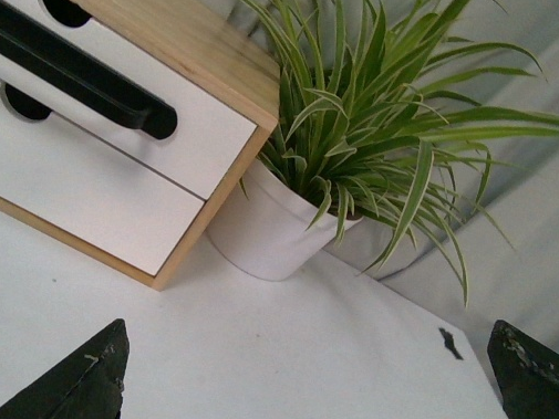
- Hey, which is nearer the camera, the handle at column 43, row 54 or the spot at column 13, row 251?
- the handle at column 43, row 54
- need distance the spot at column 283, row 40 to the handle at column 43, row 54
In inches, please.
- I'd say 8.7 inches.
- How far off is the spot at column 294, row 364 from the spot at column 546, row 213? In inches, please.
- About 18.0 inches.
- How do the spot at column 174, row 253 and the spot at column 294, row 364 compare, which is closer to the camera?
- The spot at column 174, row 253 is in front.
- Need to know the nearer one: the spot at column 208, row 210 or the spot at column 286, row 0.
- The spot at column 208, row 210 is nearer.
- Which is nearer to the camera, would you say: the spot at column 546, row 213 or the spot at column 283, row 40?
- The spot at column 283, row 40 sits closer.
